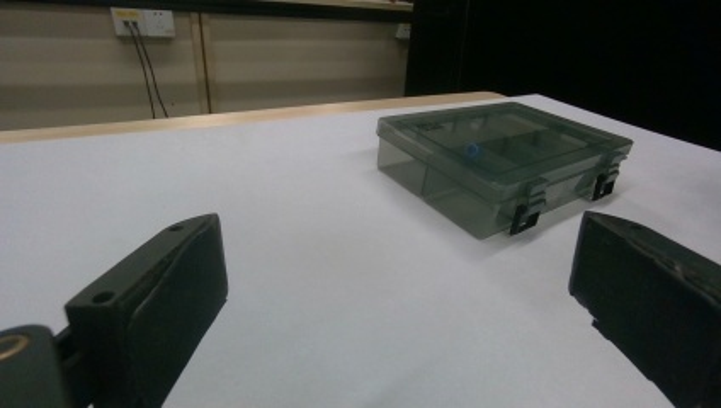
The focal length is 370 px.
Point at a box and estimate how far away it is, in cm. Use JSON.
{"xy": [499, 160], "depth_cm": 27.8}
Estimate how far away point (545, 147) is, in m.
0.35
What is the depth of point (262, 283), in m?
0.20
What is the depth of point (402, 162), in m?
0.31
